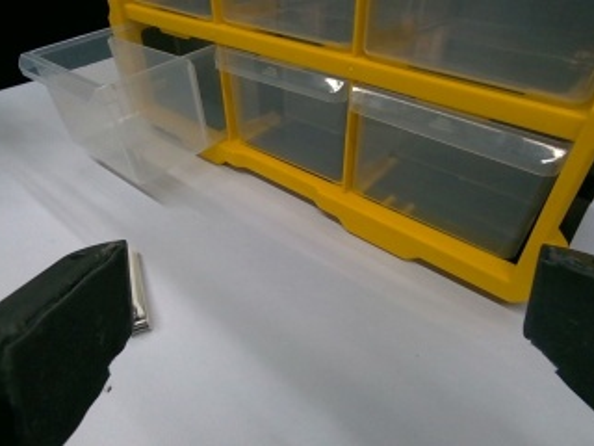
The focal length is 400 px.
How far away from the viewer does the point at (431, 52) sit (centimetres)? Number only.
20.5
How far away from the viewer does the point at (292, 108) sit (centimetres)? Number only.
29.3
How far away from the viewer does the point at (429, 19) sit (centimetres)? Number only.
19.9
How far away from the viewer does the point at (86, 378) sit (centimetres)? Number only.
7.2
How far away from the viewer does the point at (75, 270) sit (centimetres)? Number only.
7.3
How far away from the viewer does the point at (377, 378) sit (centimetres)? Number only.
20.7
